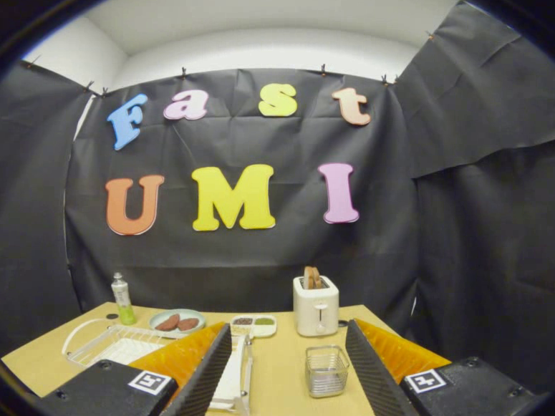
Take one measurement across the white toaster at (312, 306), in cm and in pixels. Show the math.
Physical size: about 12.9 cm
Opposite edges: (293, 307), (338, 305)
Apparent size = sqrt((338 - 293)^2 + (307 - 305)^2) = 45 px
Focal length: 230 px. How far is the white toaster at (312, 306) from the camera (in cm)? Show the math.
Distance = focal length * physical size / apparent size = 230 * 12.9 / 45 = 65.9 cm
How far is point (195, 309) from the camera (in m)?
0.898
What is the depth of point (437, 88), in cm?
64.2
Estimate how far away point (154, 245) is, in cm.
87.4
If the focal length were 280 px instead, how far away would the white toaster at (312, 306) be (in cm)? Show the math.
Distance = focal length * physical size / apparent size = 280 * 12.9 / 45 = 80.3 cm
